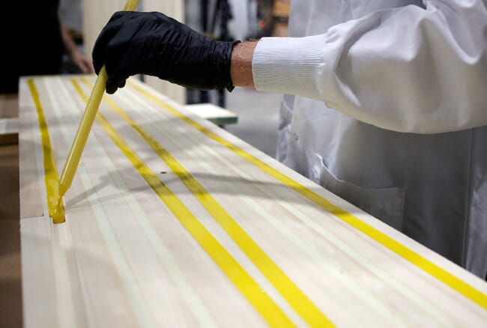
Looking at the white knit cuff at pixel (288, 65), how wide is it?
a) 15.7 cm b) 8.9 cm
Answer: b
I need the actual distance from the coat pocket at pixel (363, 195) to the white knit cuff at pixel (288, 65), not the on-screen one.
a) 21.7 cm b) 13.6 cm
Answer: a
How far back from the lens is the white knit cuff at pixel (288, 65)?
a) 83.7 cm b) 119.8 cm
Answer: a
